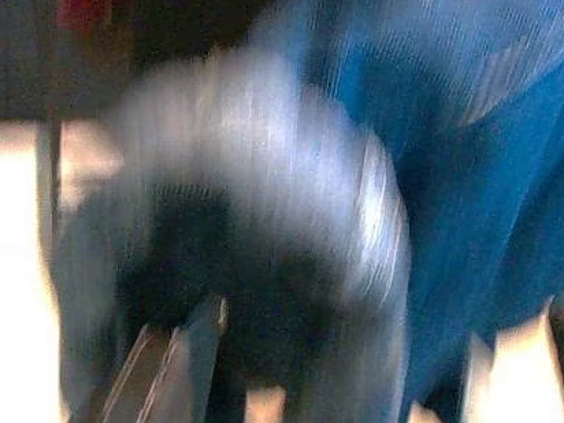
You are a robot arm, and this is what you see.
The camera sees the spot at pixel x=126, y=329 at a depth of 0.105 m.
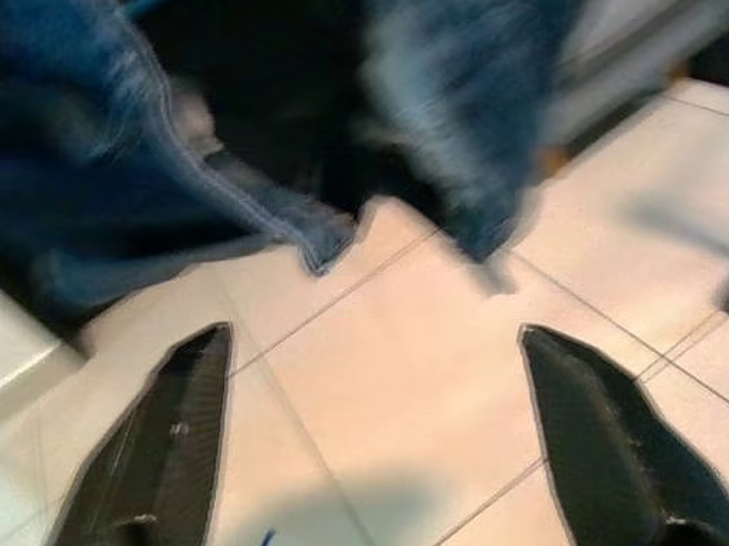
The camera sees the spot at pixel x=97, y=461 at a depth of 0.078 m.
